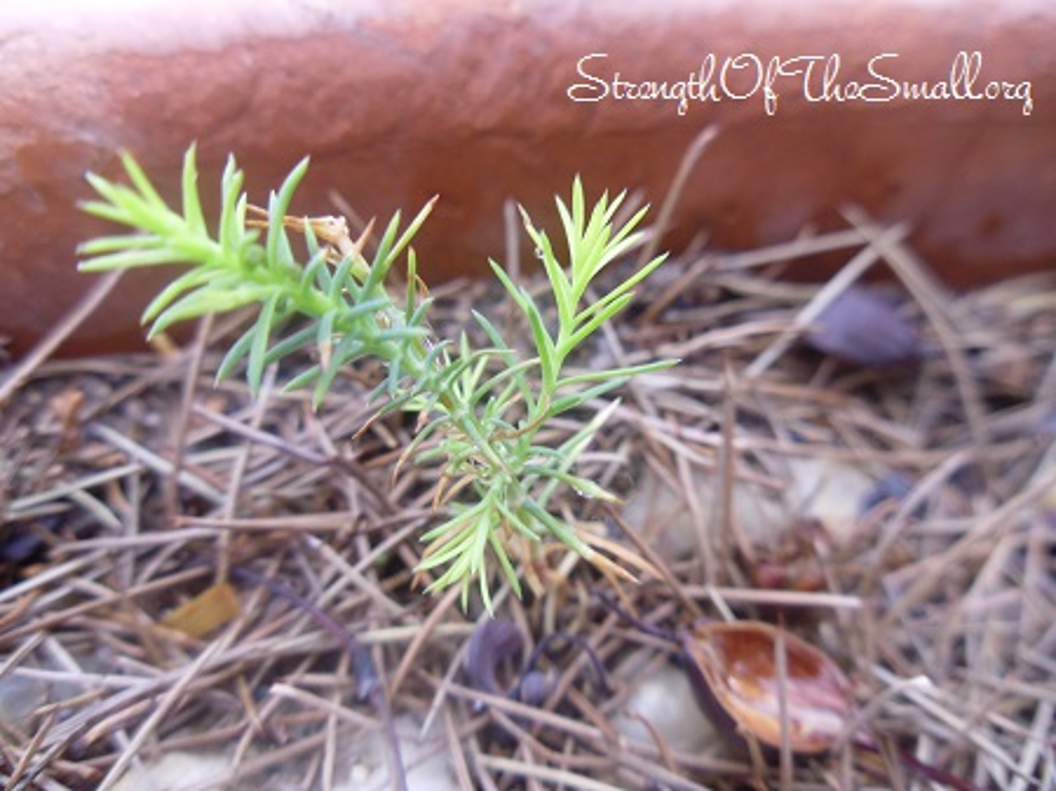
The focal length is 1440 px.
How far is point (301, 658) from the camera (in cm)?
17.4
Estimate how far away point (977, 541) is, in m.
0.197
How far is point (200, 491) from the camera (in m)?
0.184
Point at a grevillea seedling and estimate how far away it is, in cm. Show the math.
Position in the image: (395, 332)
Edges: (90, 177), (611, 496)
Size in the image = √((611 - 90)² + (496 - 177)²) = 611 px
True size ≈ 6.0 cm
Distance from the camera = focal length · true size / size in the image = 1440 · 6.0 / 611 = 14.1 cm
